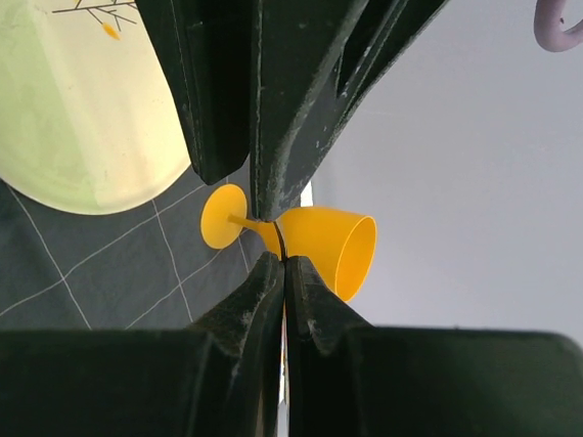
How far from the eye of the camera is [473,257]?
1.846ft

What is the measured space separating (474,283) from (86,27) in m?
0.562

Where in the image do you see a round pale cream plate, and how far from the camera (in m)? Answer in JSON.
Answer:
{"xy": [58, 99], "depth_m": 0.267}

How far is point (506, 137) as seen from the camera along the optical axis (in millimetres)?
456

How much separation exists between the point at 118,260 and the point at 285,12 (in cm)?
32.6

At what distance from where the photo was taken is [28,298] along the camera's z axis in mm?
289

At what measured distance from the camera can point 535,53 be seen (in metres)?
0.399

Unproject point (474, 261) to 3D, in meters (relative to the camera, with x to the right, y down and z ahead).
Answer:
(0.257, 0.060, 0.565)

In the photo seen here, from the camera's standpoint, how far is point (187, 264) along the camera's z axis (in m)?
0.422

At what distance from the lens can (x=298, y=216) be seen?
381 millimetres

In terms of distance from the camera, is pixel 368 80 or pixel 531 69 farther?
pixel 531 69

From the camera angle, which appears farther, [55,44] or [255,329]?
[55,44]

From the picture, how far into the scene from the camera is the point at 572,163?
0.433 m

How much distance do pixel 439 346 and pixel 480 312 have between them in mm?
647

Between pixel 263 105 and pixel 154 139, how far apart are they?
0.282m

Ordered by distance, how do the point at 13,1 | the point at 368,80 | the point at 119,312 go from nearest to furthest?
the point at 368,80
the point at 13,1
the point at 119,312

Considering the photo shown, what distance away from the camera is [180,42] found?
0.090 metres

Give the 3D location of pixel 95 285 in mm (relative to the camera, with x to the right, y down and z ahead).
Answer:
(-163, 55, 334)
